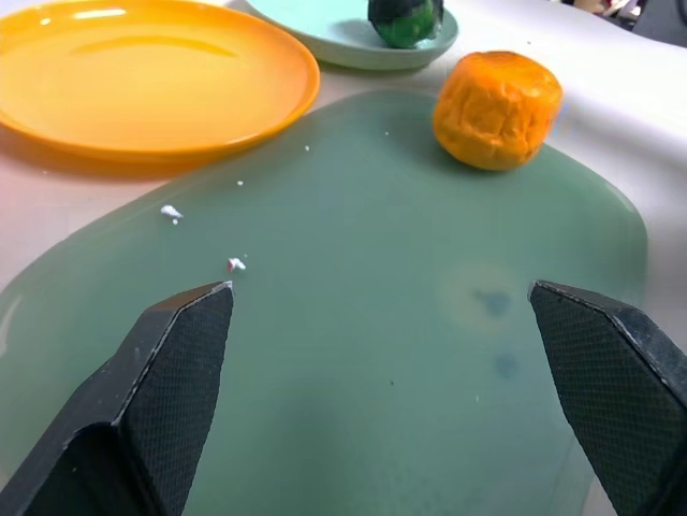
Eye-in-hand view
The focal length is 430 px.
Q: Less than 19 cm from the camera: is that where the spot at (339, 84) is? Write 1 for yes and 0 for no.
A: 0
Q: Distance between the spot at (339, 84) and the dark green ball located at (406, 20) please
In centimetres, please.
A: 7.4 cm
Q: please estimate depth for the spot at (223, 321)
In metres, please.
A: 0.095 m
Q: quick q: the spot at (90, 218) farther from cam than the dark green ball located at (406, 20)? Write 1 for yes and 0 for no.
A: 0
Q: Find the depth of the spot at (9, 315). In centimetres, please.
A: 15.5 cm
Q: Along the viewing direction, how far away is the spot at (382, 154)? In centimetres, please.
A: 26.2 cm
